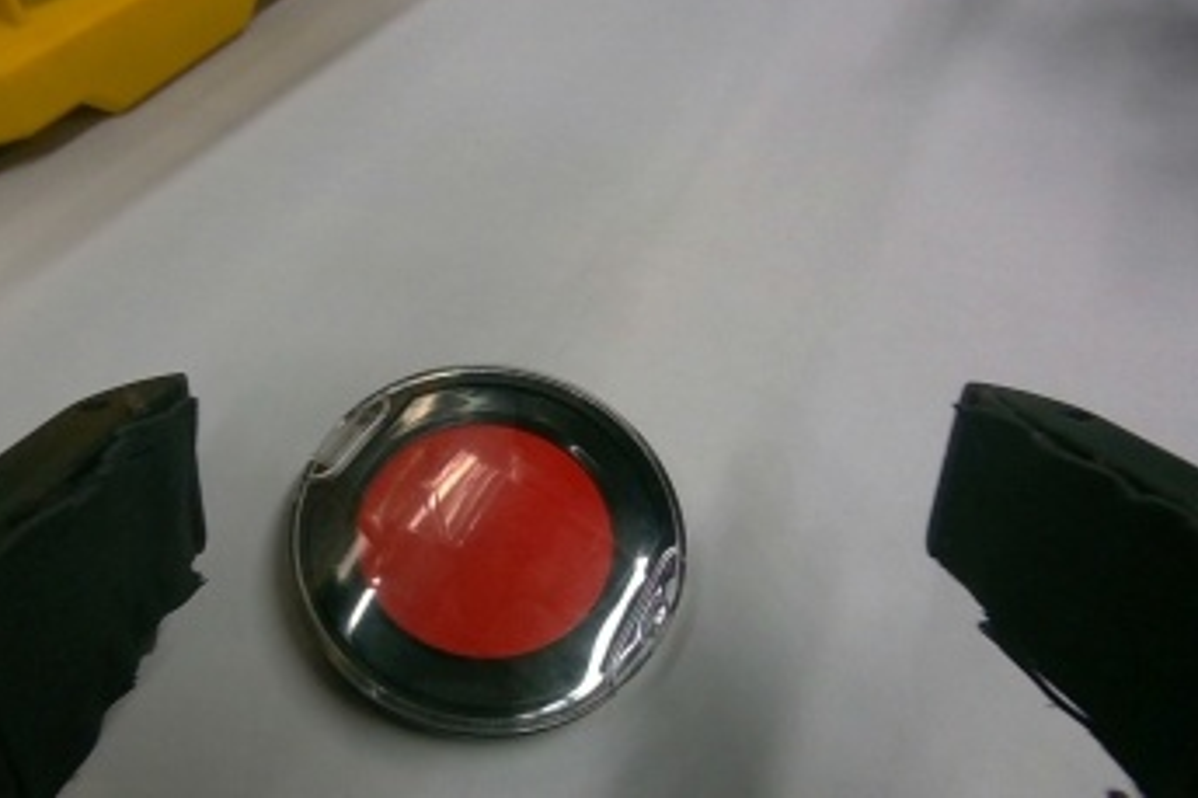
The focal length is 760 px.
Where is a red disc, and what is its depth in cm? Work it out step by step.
Position in the image: (485, 524)
Edges: (363, 541), (611, 541)
Apparent size = 611 − 363 = 248 px
Physical size ≈ 3.8 cm
Depth = focal length × physical size ÷ apparent size = 760 × 3.8 ÷ 248 = 11.6 cm
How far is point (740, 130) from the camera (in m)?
0.20
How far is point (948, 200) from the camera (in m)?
0.19
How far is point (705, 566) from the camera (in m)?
0.13
